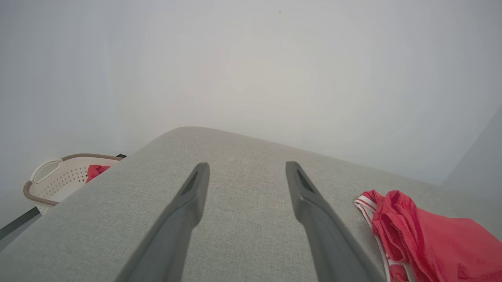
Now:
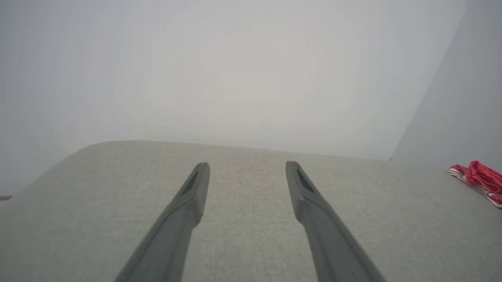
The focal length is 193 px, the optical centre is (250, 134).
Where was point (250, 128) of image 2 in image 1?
[305, 134]
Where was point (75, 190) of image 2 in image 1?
[183, 152]
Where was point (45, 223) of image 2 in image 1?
[169, 169]
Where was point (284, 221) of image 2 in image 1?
[337, 204]
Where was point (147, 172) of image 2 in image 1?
[230, 151]
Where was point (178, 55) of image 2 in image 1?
[256, 65]
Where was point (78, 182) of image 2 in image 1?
[184, 148]
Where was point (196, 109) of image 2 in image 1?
[261, 111]
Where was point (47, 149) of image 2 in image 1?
[140, 125]
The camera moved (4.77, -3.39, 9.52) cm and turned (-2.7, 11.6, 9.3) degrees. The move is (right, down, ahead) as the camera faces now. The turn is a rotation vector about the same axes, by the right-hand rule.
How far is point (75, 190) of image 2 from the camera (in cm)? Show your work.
Same point in image 1: (183, 152)
Lens distortion: too large to triangulate
Depth: about 27.5 cm
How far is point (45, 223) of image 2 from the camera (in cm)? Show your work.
Same point in image 1: (169, 169)
Lens distortion: too large to triangulate
Depth: about 22.2 cm
